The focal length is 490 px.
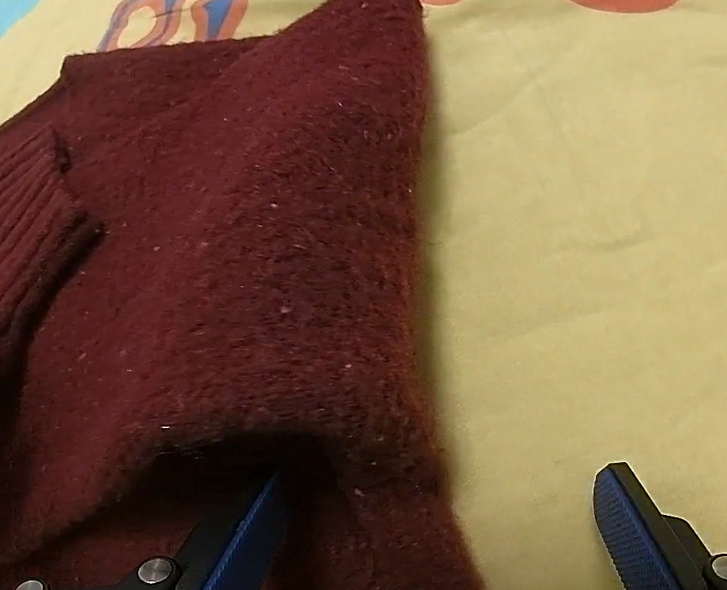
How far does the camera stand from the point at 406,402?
0.113 meters

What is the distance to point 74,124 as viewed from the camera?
0.202 m

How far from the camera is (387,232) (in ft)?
0.421

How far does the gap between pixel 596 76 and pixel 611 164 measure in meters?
0.045

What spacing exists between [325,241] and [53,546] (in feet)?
0.461

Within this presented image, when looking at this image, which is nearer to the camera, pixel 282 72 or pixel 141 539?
pixel 141 539

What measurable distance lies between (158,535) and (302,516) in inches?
1.86

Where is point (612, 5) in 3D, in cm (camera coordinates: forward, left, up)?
(17.5, -10.6, 13.8)

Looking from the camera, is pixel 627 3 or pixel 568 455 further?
pixel 627 3

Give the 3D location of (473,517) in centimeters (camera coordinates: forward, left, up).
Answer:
(11.5, -2.7, -5.8)

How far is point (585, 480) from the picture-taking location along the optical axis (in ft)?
0.367

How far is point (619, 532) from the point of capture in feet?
0.284

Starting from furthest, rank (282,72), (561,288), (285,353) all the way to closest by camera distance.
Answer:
(282,72)
(561,288)
(285,353)

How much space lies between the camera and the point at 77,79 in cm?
21.1

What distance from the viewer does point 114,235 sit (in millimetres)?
164

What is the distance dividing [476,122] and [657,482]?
0.130m

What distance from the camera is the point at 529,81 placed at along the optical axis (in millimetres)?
164

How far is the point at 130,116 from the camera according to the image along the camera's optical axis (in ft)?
0.616

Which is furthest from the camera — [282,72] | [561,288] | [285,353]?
[282,72]

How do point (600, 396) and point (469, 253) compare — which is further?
point (469, 253)

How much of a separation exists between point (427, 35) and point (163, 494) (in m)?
0.191

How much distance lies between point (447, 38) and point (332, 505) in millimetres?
176

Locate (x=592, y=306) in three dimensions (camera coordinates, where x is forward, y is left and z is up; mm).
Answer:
(129, -65, -2)
